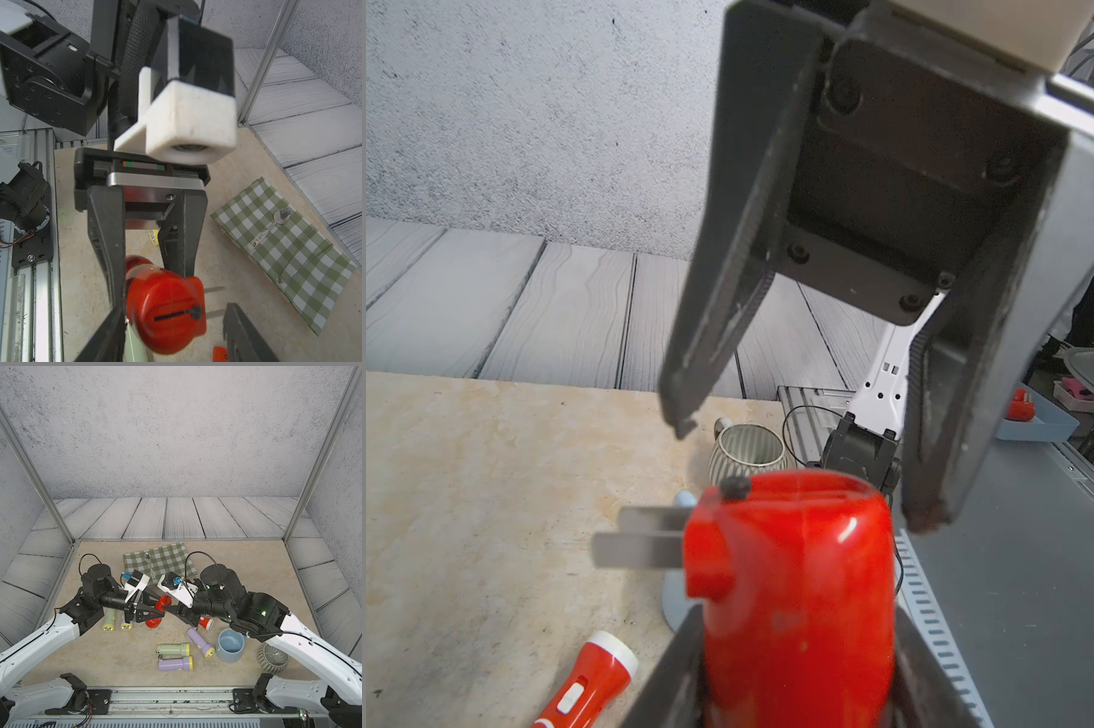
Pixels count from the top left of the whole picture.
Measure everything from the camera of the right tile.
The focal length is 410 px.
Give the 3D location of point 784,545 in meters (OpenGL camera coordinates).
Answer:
(0.009, -0.027, -0.063)

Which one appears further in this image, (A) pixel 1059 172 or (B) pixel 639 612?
(B) pixel 639 612

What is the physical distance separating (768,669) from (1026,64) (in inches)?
5.06

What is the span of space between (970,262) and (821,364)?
668 millimetres

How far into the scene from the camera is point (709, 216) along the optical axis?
0.08 meters

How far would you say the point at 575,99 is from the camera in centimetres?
58.0

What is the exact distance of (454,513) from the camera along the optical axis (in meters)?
0.47

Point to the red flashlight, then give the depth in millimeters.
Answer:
[589, 685], 308 millimeters

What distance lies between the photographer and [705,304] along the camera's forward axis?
82mm

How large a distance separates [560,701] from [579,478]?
0.25 meters

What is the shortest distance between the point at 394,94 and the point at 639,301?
1.163ft

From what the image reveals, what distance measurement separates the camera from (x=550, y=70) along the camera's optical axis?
566mm

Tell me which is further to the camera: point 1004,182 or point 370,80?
point 370,80

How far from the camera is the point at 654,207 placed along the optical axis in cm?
64.1

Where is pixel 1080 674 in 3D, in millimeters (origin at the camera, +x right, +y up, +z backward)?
(364, -301, -360)

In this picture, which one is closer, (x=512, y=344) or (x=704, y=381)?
(x=704, y=381)

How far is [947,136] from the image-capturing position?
0.09 meters

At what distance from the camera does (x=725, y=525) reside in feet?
0.22
